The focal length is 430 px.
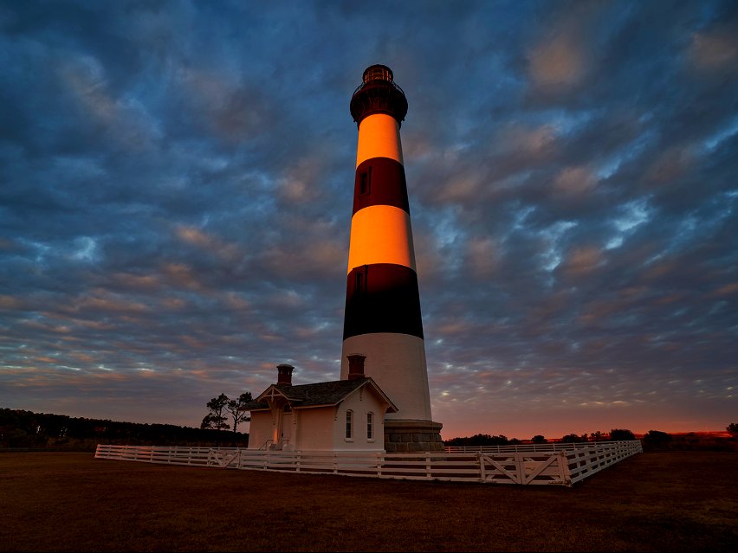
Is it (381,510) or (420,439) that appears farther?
(420,439)

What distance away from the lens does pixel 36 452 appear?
34.4 metres

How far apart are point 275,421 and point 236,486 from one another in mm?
9300

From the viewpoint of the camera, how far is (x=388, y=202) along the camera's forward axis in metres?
26.1

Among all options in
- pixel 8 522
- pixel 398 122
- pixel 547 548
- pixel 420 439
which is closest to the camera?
pixel 547 548

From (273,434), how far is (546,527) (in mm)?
18199

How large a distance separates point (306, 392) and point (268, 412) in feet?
9.20

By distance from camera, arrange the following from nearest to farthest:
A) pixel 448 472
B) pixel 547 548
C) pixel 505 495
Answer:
1. pixel 547 548
2. pixel 505 495
3. pixel 448 472

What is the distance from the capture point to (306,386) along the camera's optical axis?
25075 mm

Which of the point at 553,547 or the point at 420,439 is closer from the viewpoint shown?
the point at 553,547

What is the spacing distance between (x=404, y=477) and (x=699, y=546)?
11060 millimetres

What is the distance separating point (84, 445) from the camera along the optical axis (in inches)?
1660

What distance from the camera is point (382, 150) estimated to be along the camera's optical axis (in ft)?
91.0

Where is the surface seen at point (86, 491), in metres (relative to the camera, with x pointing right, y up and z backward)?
(-8.42, -6.40, -13.04)

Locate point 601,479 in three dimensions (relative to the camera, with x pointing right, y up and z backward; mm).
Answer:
(8684, -7547, -15745)

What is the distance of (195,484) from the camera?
14.8 m

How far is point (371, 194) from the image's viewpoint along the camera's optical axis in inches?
1048

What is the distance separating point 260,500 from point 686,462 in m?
23.8

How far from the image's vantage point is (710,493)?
39.0 ft

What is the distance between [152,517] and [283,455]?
487 inches

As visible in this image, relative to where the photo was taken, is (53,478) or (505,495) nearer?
(505,495)

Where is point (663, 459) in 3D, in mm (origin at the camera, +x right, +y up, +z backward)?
(17940, -11174, -25623)

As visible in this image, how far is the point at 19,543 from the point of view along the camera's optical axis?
24.0ft
